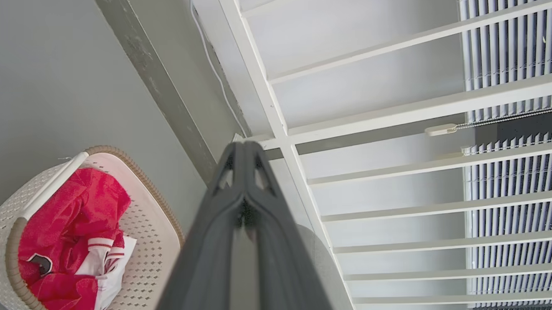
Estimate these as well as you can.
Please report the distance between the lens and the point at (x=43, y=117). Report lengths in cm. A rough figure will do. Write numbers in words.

forty-four centimetres

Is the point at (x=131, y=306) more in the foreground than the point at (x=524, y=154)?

yes

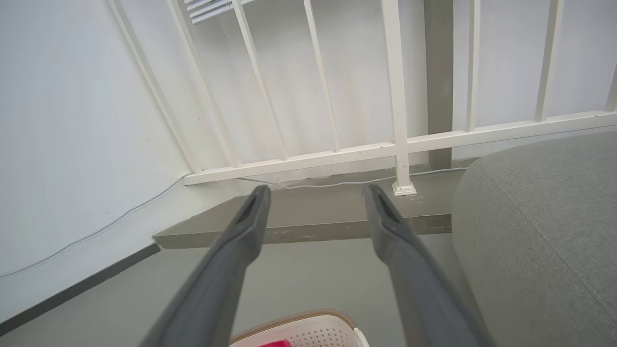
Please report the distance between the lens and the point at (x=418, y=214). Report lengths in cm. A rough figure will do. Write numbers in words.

sixty-nine centimetres

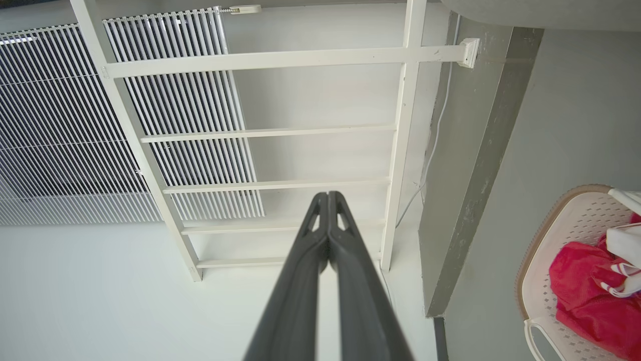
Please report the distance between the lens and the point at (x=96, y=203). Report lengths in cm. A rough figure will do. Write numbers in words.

one hundred twelve centimetres

